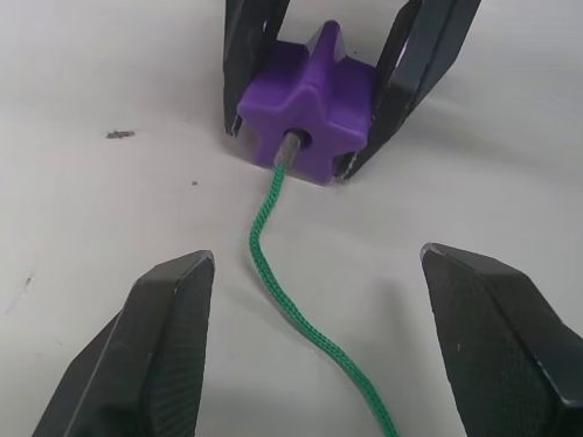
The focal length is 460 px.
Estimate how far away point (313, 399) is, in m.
0.101
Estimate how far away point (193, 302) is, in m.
0.078
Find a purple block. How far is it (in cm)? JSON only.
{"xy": [310, 88], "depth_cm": 11.2}
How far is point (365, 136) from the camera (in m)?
0.117
